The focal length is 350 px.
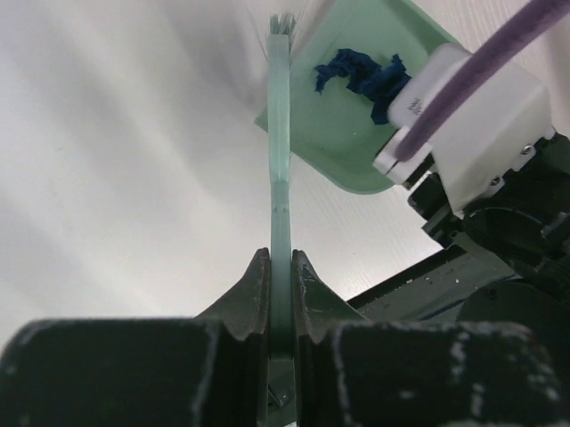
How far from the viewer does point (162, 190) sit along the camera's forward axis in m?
0.327

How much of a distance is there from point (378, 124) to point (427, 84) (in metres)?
0.163

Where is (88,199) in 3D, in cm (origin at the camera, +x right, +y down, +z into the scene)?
(-18.6, -1.6, 32.2)

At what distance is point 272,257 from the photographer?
13.0cm

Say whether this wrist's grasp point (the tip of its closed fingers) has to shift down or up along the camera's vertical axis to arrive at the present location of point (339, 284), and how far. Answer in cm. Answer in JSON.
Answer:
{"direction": "down", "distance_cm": 5.8}

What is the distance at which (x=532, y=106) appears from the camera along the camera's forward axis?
0.136 m

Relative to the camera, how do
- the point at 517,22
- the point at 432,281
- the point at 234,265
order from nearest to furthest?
the point at 517,22 < the point at 234,265 < the point at 432,281

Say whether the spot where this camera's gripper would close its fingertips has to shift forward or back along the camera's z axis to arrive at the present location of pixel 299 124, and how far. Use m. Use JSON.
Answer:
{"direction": "forward", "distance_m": 0.165}

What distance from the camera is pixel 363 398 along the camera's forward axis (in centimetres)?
3.6

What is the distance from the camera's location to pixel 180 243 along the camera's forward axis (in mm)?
349

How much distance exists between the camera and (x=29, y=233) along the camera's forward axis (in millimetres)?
328

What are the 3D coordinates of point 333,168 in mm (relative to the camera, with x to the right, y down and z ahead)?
(40, -42, 308)

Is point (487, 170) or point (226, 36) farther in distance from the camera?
point (226, 36)

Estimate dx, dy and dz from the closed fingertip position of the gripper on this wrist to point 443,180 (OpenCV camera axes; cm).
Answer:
(7.0, -3.4, 0.2)

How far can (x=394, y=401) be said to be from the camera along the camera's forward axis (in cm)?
3.2

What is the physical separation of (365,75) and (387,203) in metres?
0.129

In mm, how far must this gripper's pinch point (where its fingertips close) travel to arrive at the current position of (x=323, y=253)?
226

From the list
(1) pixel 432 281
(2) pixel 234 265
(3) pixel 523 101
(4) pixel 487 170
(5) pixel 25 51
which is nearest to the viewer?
(3) pixel 523 101

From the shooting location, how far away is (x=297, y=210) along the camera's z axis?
350 mm

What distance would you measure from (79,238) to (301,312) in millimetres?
320

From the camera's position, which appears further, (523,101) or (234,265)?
(234,265)

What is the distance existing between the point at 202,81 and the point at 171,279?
20.0cm

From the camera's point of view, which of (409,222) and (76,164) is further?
(409,222)

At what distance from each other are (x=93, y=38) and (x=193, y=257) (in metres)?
0.210

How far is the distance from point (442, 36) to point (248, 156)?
18.8 cm

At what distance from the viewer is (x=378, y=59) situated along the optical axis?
302mm

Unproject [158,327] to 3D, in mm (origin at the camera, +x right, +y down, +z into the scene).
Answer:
(-13, 11, 35)
